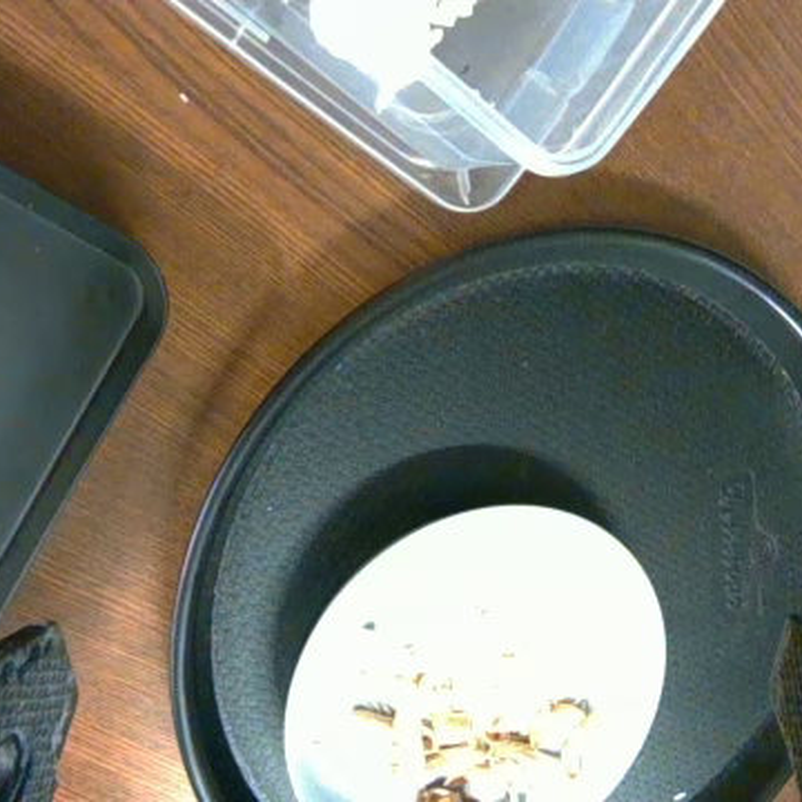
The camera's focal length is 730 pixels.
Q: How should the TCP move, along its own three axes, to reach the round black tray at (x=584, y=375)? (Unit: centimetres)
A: 7.2 to the right, 6.5 down, 23.8 forward
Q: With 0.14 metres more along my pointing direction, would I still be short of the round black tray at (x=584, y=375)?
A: yep
